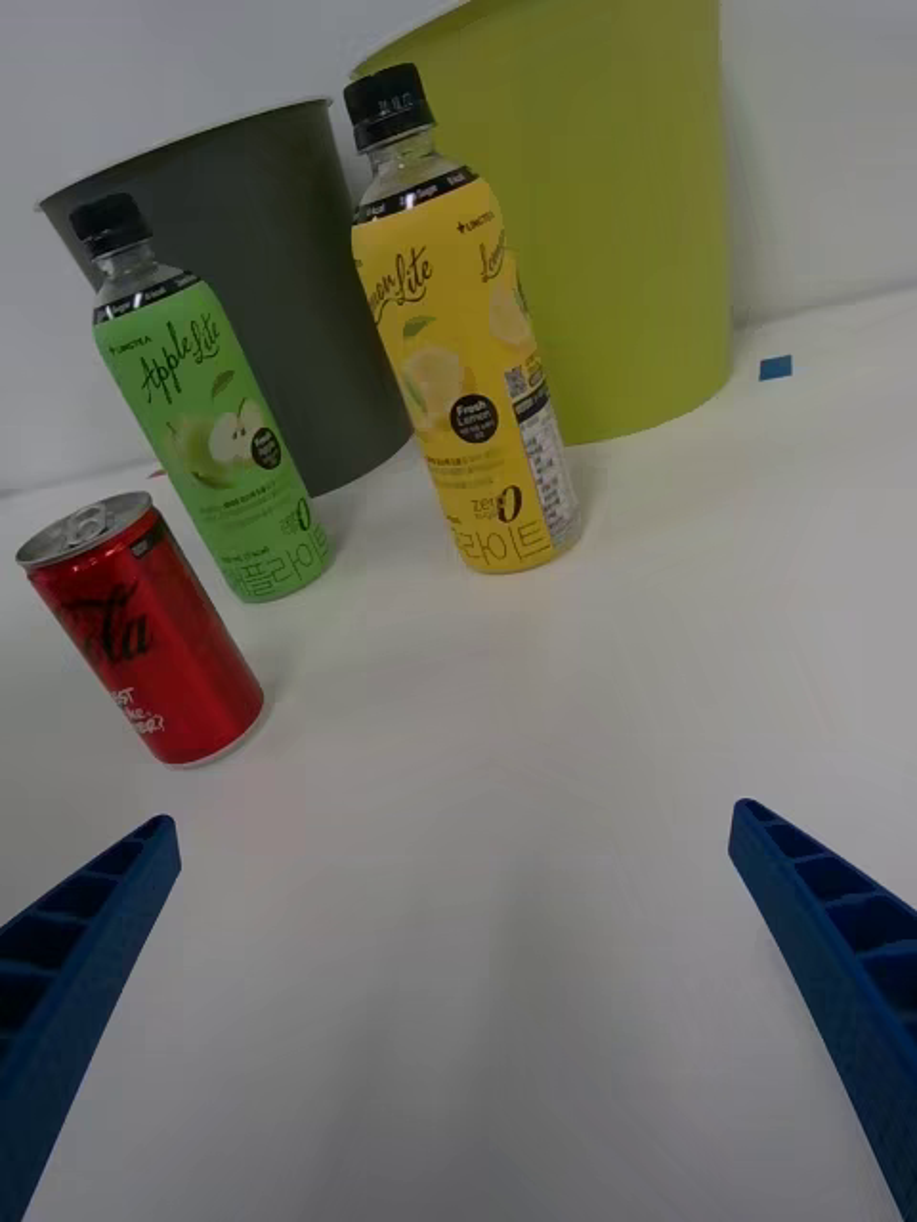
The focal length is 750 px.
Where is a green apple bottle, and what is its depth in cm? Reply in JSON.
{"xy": [213, 430], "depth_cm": 37.0}
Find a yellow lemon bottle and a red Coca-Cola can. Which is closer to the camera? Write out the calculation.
Yellow lemon bottle: at (469, 365), depth ≈ 30.6 cm
Red Coca-Cola can: at (144, 631), depth ≈ 27.7 cm
Compare the depths: 27.7 < 30.6
Closer to the camera: red Coca-Cola can
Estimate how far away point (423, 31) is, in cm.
34.7
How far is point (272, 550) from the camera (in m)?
0.41
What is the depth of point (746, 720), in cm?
23.8
